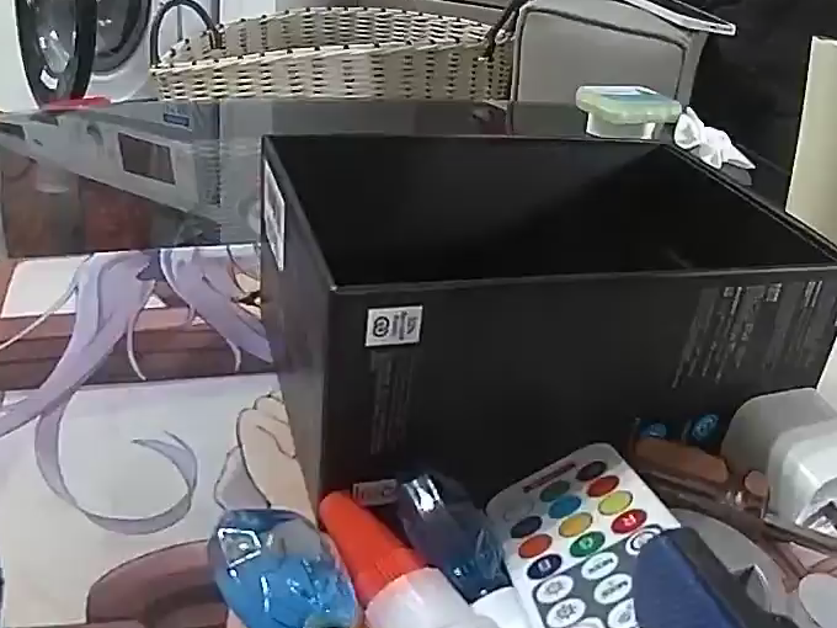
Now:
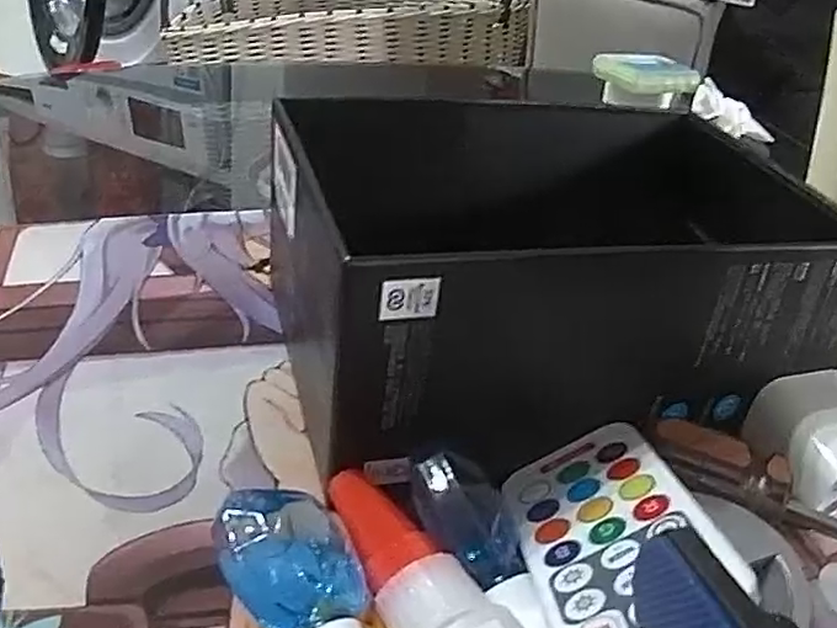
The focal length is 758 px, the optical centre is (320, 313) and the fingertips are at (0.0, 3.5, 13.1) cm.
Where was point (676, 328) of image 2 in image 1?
[653, 351]
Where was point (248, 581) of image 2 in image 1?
[242, 596]
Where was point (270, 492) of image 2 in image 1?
[262, 512]
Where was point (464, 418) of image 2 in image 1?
[449, 440]
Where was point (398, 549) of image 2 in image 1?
[386, 565]
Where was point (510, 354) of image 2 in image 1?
[492, 378]
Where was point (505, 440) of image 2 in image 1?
[489, 461]
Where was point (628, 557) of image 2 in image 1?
[608, 567]
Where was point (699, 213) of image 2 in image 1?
[677, 240]
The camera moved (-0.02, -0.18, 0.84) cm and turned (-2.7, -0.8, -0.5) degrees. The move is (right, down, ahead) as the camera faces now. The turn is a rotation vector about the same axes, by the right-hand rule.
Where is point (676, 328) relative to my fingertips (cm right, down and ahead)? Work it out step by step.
In image 1: (653, 351)
Lens distortion: too large to triangulate
Depth by eye ≈ 18.7 cm
Right of the camera ≈ 9.5 cm
Down from the camera ≈ 0.4 cm
From the fingertips = (right, down, depth) − fingertips = (9.5, 0.4, 18.7) − (0.0, 3.5, 13.1) = (9.5, -3.1, 5.6) cm
Between the fingers? no
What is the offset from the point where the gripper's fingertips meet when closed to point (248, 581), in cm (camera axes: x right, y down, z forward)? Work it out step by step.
In image 1: (242, 596)
Lens distortion: too large to triangulate
Depth by eye ≈ 14.8 cm
Right of the camera ≈ -1.5 cm
Down from the camera ≈ 5.5 cm
From the fingertips = (right, down, depth) − fingertips = (-1.5, 5.5, 14.8) − (0.0, 3.5, 13.1) = (-1.5, 2.0, 1.7) cm
Between the fingers? no
